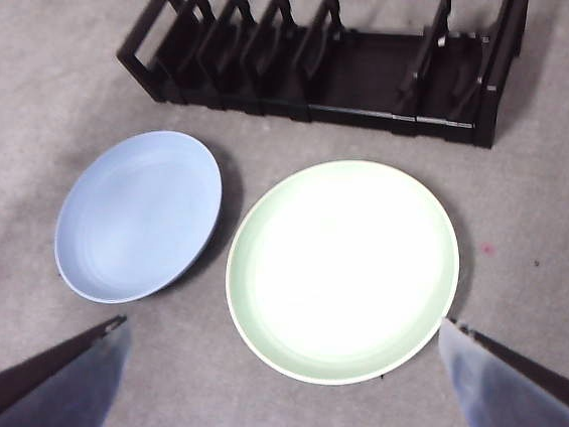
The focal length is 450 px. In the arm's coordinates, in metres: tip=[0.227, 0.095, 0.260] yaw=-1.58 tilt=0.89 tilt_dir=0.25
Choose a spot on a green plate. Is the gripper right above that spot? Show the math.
Green plate: at (343, 270)
Where the gripper would land: (389, 419)
Gap right in the picture ≈ -0.029 m
Gap up in the picture ≈ 0.124 m
Picture right, in the arm's axes = (cos(yaw), sin(yaw)) = (cos(-1.58), sin(-1.58)) = (-0.009, -1.000)
Picture up, in the arm's axes = (-sin(yaw), cos(yaw)) = (1.000, -0.009)
Move = gap right × picture right + gap up × picture up = -0.029 × (-0.009, -1.000) + 0.124 × (1.000, -0.009) = (0.124, 0.028) m
Goal = tip + move = (0.227, 0.095) + (0.124, 0.028) = (0.351, 0.123) m
Length of the move = √(0.124² + 0.028²) = 0.127 m
Lined up (within 0.02 m)? 0.127 ≥ 0.02, so no
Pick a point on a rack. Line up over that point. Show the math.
Rack: at (323, 62)
Where the gripper would land: (389, 419)
Gap right in the picture ≈ -0.037 m
Gap up in the picture ≈ 0.359 m
Picture right, in the arm's axes = (cos(yaw), sin(yaw)) = (cos(-1.58), sin(-1.58)) = (-0.009, -1.000)
Picture up, in the arm's axes = (-sin(yaw), cos(yaw)) = (1.000, -0.009)
Move = gap right × picture right + gap up × picture up = -0.037 × (-0.009, -1.000) + 0.359 × (1.000, -0.009) = (0.359, 0.034) m
Goal = tip + move = (0.227, 0.095) + (0.359, 0.034) = (0.586, 0.129) m
Length of the move = √(0.359² + 0.034²) = 0.361 m
Lined up before moving (within 0.02 m)? 0.361 ≥ 0.02, so no
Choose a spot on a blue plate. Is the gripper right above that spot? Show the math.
Blue plate: at (138, 216)
Where the gripper would land: (389, 419)
Gap right in the picture ≈ -0.253 m
Gap up in the picture ≈ 0.212 m
Picture right, in the arm's axes = (cos(yaw), sin(yaw)) = (cos(-1.58), sin(-1.58)) = (-0.009, -1.000)
Picture up, in the arm's axes = (-sin(yaw), cos(yaw)) = (1.000, -0.009)
Move = gap right × picture right + gap up × picture up = -0.253 × (-0.009, -1.000) + 0.212 × (1.000, -0.009) = (0.214, 0.251) m
Goal = tip + move = (0.227, 0.095) + (0.214, 0.251) = (0.441, 0.346) m
Length of the move = √(0.214² + 0.251²) = 0.330 m
Lined up (within 0.02 m)? 0.330 ≥ 0.02, so no
